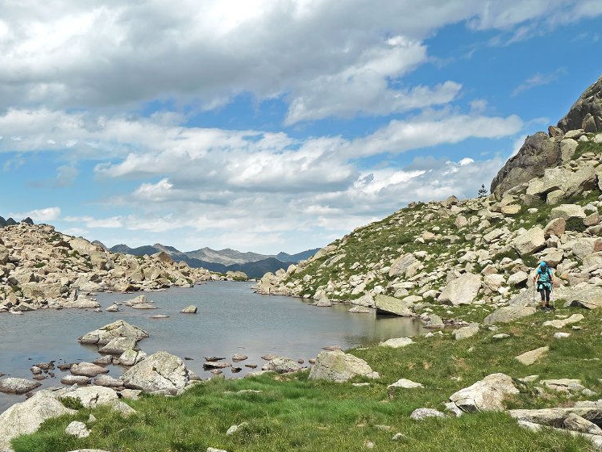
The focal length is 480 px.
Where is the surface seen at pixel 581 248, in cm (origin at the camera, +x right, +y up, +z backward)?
(2907, -229, -5461)

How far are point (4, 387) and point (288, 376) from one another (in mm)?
17461

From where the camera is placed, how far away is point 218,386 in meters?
25.6

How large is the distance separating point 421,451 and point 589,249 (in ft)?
160

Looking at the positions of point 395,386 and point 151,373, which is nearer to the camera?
point 395,386

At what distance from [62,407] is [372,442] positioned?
529 inches

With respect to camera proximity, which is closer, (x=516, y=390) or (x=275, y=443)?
(x=275, y=443)

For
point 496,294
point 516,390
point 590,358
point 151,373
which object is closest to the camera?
point 516,390

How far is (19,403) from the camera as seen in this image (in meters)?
19.2

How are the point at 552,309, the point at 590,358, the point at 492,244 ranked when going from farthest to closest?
1. the point at 492,244
2. the point at 552,309
3. the point at 590,358

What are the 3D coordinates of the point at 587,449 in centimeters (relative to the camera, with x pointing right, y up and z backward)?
(673, -531, -1250)

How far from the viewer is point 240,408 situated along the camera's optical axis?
2050cm

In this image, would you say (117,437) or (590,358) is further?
(590,358)

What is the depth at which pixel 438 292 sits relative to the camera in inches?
2599

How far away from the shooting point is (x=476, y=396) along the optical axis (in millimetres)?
19110

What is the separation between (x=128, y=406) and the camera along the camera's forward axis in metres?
20.2

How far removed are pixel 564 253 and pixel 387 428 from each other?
155 ft

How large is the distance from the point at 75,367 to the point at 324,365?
61.9 ft

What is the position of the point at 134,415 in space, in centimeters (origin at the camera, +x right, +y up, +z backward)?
(-681, -769, -1890)

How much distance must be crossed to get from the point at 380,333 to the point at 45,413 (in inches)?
1473

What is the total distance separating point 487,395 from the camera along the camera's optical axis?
1941 centimetres

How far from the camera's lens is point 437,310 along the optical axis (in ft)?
196

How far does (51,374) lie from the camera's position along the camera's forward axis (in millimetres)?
32316
